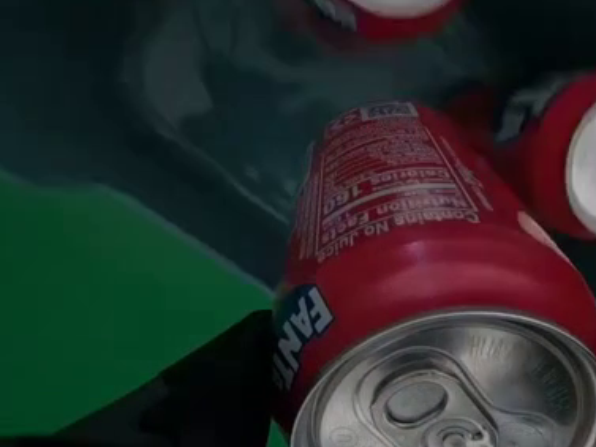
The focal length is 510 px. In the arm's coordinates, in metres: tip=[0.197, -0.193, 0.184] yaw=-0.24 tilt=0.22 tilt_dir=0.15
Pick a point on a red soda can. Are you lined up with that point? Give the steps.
Red soda can: pixel (414, 256)
Where the gripper would land: (422, 329)
Offset right in the image ≈ -0.008 m
Offset up in the image ≈ 0.024 m
Image right, in the arm's axes = (cos(yaw), sin(yaw)) = (cos(-0.24), sin(-0.24)) = (0.971, -0.238)
Image up, in the arm's axes = (-sin(yaw), cos(yaw)) = (0.238, 0.971)
Move = offset right * image right + offset up * image up = -0.008 * (0.971, -0.238) + 0.024 * (0.238, 0.971) = (-0.002, 0.025) m
Goal = tip + move = (0.197, -0.193) + (-0.002, 0.025) = (0.195, -0.168) m
Length of the move = sqrt((-0.002)^2 + 0.025^2) = 0.025 m
Lined up (within 0.02 m)? 0.025 >= 0.02, so no
